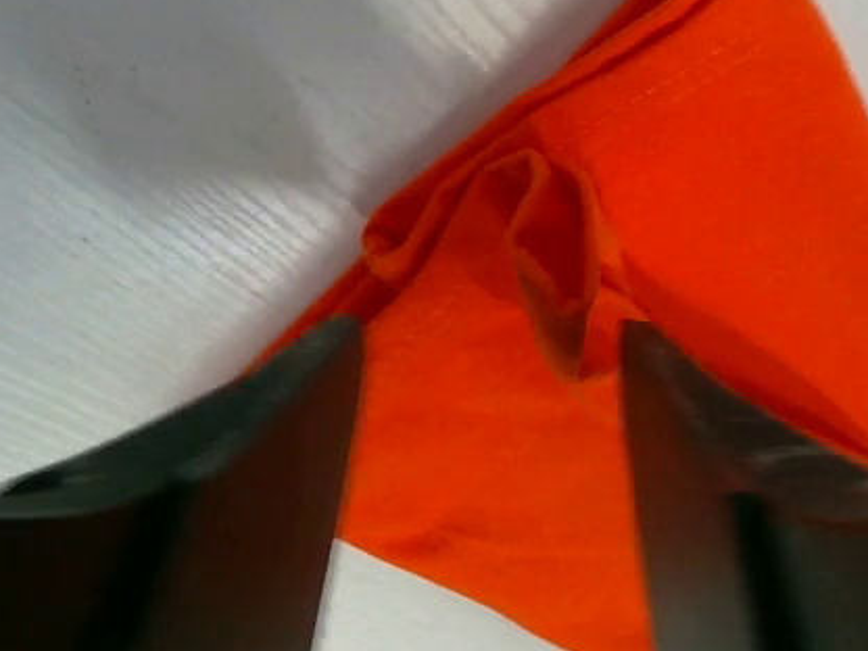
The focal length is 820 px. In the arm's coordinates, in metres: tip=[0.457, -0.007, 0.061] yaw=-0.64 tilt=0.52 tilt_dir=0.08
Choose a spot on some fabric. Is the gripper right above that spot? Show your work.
Fabric: at (693, 180)
Spot straight below the gripper: (437, 254)
Offset right in the image ≈ 0.064 m
Offset up in the image ≈ 0.004 m
Image right, in the arm's axes = (cos(yaw), sin(yaw)) = (cos(-0.64), sin(-0.64)) = (0.802, -0.597)
Image up, in the arm's axes = (-sin(yaw), cos(yaw)) = (0.597, 0.802)
Move = offset right × image right + offset up × image up = 0.064 × (0.802, -0.597) + 0.004 × (0.597, 0.802) = (0.054, -0.035) m
Target = tip + move = (0.457, -0.007) + (0.054, -0.035) = (0.511, -0.042) m
Distance to move = √(0.054² + (-0.035)²) = 0.064 m
Lined up (within 0.02 m)? 0.064 ≥ 0.02, so no
